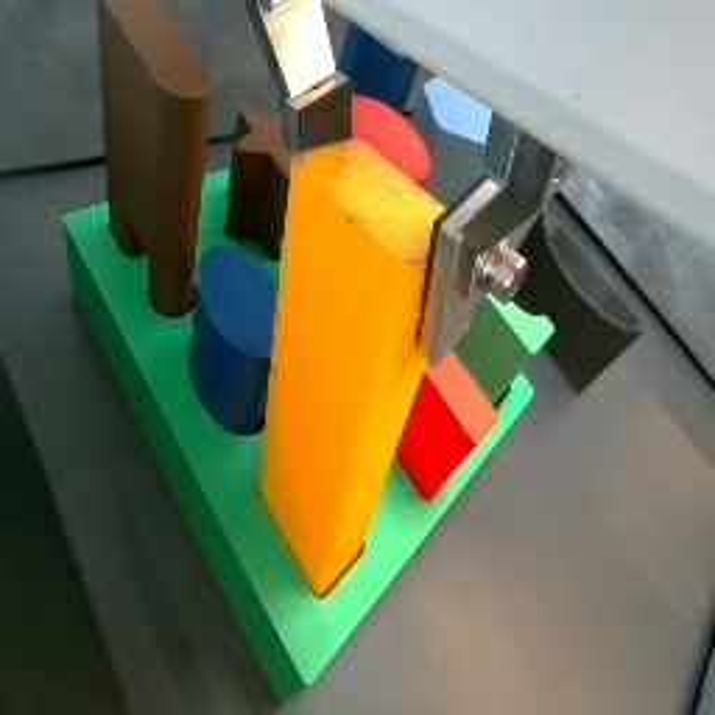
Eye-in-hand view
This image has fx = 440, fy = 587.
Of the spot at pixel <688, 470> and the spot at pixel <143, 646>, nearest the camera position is the spot at pixel <143, 646>.
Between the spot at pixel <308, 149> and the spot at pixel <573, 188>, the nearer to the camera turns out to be the spot at pixel <308, 149>.
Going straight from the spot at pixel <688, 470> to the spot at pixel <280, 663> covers 445 millimetres.
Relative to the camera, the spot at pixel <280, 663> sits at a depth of 202 millimetres.
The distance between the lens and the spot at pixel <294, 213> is 138 millimetres.
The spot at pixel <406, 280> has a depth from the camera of 114 millimetres.
